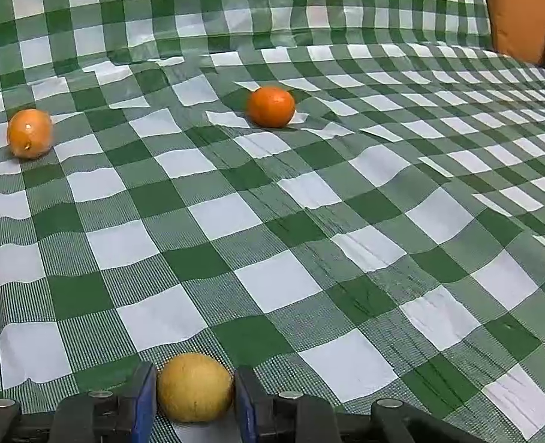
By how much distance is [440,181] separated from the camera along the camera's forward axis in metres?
0.282

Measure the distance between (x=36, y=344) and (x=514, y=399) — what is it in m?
0.207

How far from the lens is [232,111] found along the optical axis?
1.200 feet

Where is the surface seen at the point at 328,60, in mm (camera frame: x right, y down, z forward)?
(71, -189, 506)

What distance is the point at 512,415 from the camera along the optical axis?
0.515 ft

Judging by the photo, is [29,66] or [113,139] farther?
[29,66]

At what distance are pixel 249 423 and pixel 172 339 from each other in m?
0.085

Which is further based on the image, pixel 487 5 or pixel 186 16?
pixel 487 5

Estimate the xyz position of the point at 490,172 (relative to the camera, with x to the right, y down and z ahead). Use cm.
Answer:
(18.6, -4.5, 35.0)

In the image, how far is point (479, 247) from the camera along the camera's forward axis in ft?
0.810

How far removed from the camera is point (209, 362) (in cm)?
13.4

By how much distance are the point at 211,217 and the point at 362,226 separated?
86mm

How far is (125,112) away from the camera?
13.63 inches

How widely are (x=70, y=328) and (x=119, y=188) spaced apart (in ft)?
0.364

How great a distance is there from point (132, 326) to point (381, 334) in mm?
109

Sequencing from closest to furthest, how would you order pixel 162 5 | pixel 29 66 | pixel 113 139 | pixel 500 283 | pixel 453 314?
pixel 453 314 → pixel 500 283 → pixel 113 139 → pixel 29 66 → pixel 162 5

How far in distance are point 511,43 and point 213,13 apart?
57.7cm

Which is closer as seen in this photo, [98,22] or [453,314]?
[453,314]

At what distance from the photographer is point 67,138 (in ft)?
1.016

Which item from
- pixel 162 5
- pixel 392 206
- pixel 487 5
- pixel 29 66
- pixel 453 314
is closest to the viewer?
pixel 453 314

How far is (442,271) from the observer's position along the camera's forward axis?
230mm

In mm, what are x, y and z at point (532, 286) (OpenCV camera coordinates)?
(150, 31, 224)

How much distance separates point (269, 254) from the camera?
0.229 metres
